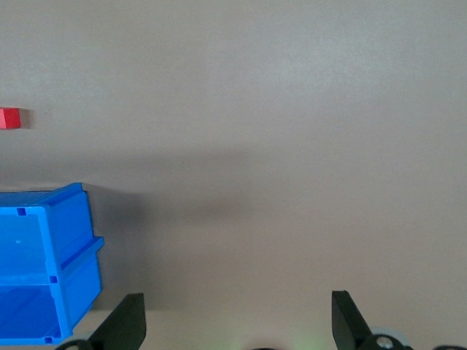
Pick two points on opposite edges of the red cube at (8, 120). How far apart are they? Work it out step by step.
Actual span ≈ 3.6 cm
Endpoints: (8, 107), (8, 128)
Span in pixels = 128 - 107 = 21 px
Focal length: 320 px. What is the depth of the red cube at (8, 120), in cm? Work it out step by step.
Depth = focal length × actual span / span in pixels = 320 × 3.6 / 21 = 54.9 cm
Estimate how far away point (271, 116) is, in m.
0.579
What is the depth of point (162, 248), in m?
0.649
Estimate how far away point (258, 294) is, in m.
0.670
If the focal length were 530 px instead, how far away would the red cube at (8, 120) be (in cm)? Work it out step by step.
Depth = focal length × actual span / span in pixels = 530 × 3.6 / 21 = 90.9 cm
